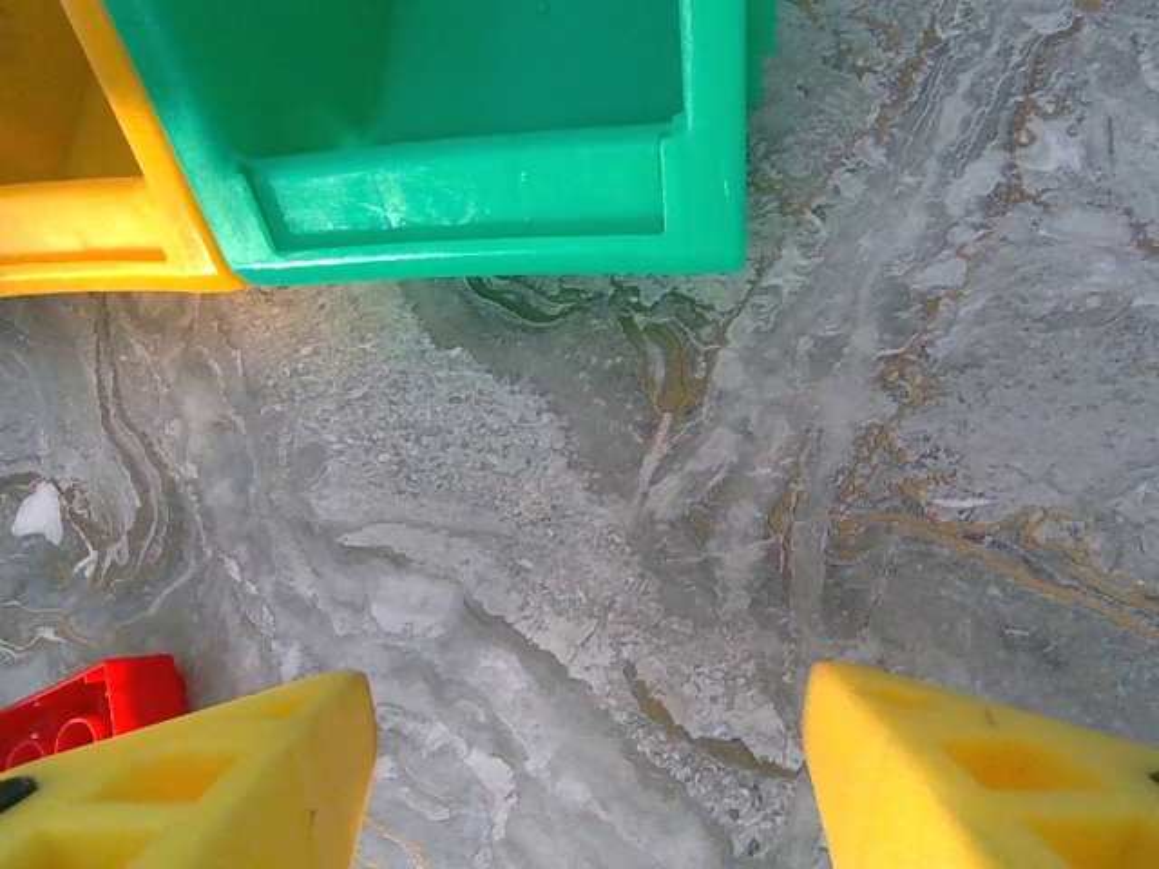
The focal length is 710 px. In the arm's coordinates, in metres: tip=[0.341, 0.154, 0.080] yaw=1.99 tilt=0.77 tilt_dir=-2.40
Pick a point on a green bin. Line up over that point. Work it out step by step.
Green bin: pixel (455, 147)
Going straight down, the gripper lands at: (677, 677)
Error right in the picture ≈ -0.028 m
Error up in the picture ≈ 0.101 m
Picture right, in the arm's axes = (cos(yaw), sin(yaw)) = (cos(1.99), sin(1.99)) = (-0.407, 0.913)
Picture up, in the arm's axes = (-sin(yaw), cos(yaw)) = (-0.913, -0.407)
Move = error right × picture right + error up × picture up = -0.028 × (-0.407, 0.913) + 0.101 × (-0.913, -0.407) = (-0.081, -0.067) m
Target = tip + move = (0.341, 0.154) + (-0.081, -0.067) = (0.260, 0.087) m
Distance to move = √((-0.081)² + (-0.067)²) = 0.105 m
Lined up already (within 0.02 m)? 0.105 ≥ 0.02, so no
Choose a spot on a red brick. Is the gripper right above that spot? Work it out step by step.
Red brick: pixel (82, 712)
Going straight down, the gripper lands at: (677, 677)
Error right in the picture ≈ -0.142 m
Error up in the picture ≈ -0.008 m
Picture right, in the arm's axes = (cos(yaw), sin(yaw)) = (cos(1.99), sin(1.99)) = (-0.407, 0.913)
Picture up, in the arm's axes = (-sin(yaw), cos(yaw)) = (-0.913, -0.407)
Move = error right × picture right + error up × picture up = -0.142 × (-0.407, 0.913) + (-0.008) × (-0.913, -0.407) = (0.065, -0.126) m
Target = tip + move = (0.341, 0.154) + (0.065, -0.126) = (0.406, 0.028) m
Distance to move = √(0.065² + (-0.126)²) = 0.142 m
Lined up (within 0.02 m)? 0.142 ≥ 0.02, so no
